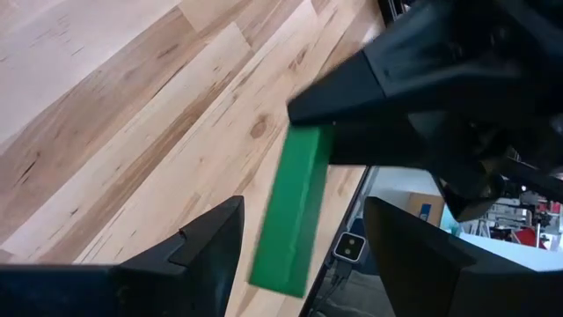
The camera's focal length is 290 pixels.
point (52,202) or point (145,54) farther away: point (145,54)
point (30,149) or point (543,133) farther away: point (30,149)
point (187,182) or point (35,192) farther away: point (187,182)
